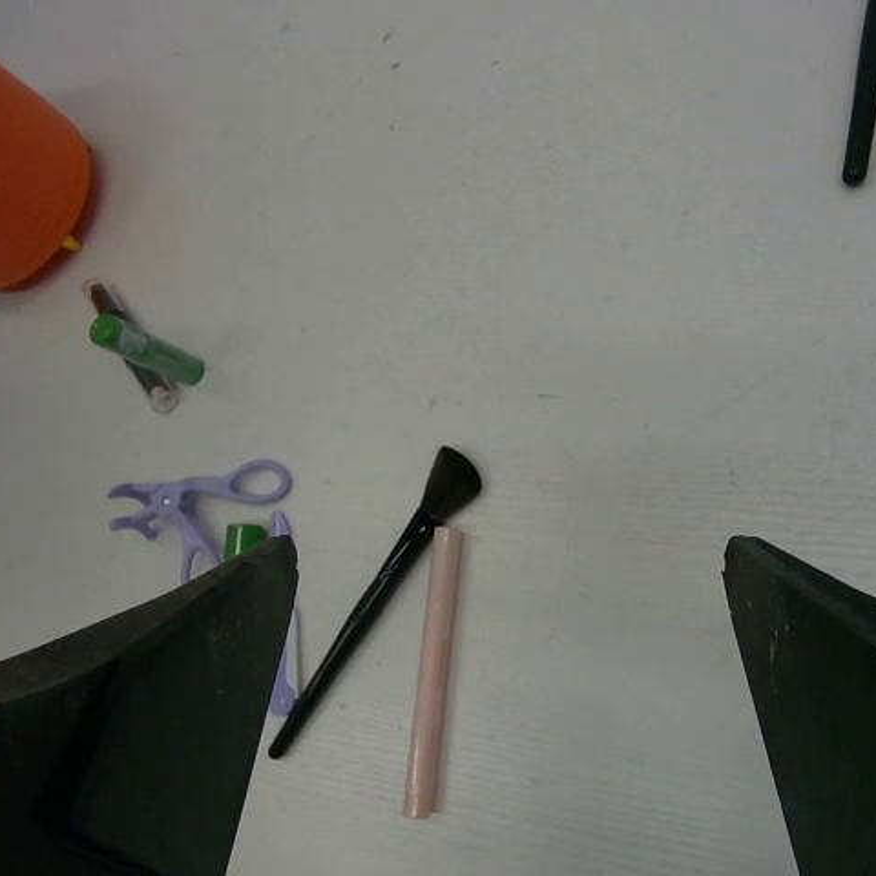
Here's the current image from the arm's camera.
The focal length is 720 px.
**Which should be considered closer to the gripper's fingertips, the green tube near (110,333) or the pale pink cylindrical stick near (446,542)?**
pale pink cylindrical stick

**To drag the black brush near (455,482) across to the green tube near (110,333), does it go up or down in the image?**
up

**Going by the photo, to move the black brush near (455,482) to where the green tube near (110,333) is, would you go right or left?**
left

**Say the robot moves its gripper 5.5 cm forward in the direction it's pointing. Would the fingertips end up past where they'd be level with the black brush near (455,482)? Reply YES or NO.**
NO

